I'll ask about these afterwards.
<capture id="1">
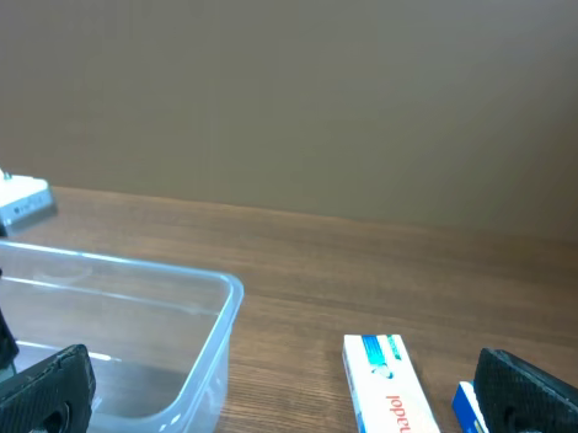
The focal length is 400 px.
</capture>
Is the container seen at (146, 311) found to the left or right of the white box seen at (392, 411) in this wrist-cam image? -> left
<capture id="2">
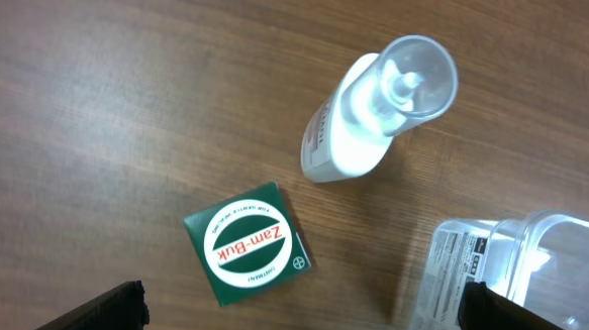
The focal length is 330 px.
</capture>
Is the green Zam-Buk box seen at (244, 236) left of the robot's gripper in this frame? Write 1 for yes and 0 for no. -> 1
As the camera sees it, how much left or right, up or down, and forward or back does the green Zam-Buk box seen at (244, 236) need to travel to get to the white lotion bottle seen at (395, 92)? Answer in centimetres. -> right 7.1cm; up 6.7cm; back 9.1cm
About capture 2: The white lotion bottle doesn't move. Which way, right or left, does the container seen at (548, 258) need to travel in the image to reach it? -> left
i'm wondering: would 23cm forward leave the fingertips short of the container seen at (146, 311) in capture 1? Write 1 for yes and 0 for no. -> 0
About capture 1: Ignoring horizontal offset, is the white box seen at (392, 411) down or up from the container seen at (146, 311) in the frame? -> down
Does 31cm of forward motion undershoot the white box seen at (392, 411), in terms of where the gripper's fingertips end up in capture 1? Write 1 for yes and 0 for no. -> 0
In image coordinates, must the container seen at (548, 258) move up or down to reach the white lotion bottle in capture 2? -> up
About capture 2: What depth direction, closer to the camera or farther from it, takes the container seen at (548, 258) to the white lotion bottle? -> closer
